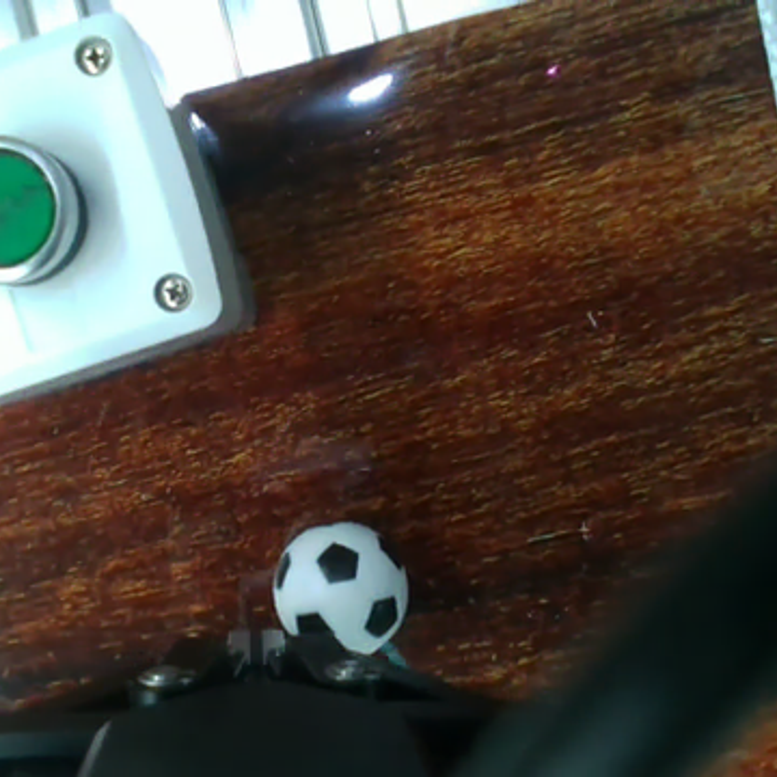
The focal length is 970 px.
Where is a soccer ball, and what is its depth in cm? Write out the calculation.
Pixel: (342, 579)
Edge pixels: (279, 567), (407, 601)
Size in the image = √((407 - 279)² + (601 - 567)²) = 132 px
True size ≈ 3.4 cm
Depth = focal length × true size / size in the image = 970 × 3.4 / 132 = 25.0 cm
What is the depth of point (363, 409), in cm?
27.7
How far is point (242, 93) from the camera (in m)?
0.28
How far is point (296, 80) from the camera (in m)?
0.28
